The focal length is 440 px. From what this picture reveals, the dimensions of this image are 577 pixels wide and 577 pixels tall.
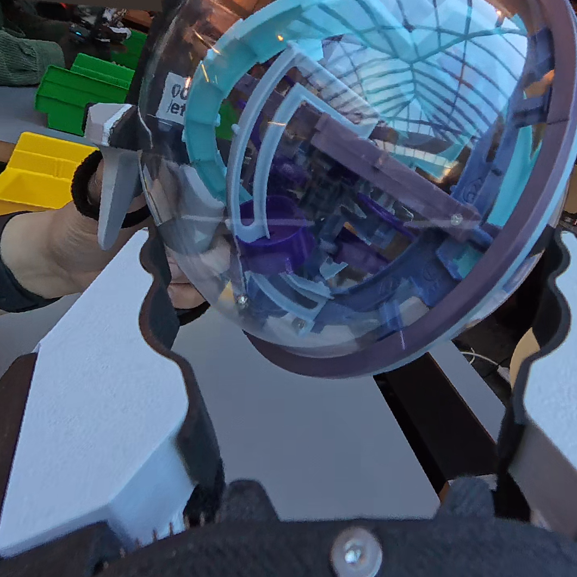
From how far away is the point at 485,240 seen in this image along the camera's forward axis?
100 millimetres

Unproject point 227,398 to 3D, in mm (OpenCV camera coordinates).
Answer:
(-52, 103, 452)

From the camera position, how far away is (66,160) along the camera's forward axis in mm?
640

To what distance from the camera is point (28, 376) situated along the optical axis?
3.47 inches

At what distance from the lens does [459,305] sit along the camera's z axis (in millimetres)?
102

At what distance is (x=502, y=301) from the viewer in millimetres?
112

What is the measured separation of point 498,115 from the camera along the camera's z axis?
100 mm

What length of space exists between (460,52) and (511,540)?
107 millimetres

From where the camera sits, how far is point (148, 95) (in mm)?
143

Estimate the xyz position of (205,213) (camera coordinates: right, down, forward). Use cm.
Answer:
(-2.2, -2.3, 13.2)

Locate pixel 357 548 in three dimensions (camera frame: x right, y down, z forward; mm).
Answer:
(9, 31, 55)

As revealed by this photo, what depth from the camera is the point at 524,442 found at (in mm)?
66

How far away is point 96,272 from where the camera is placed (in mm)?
268
